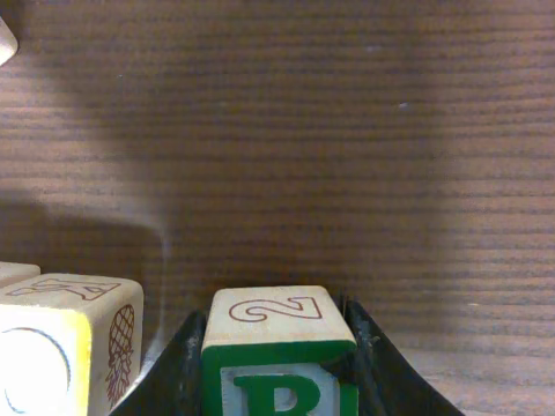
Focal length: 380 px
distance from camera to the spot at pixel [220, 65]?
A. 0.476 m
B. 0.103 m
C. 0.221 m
B.

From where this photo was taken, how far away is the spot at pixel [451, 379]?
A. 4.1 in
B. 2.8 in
A.

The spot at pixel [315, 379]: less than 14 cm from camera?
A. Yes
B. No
A.

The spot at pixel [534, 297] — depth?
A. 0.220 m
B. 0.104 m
B.

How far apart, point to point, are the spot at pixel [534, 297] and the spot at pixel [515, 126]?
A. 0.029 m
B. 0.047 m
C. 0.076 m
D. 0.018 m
B.

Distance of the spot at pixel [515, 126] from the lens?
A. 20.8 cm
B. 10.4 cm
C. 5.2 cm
B.

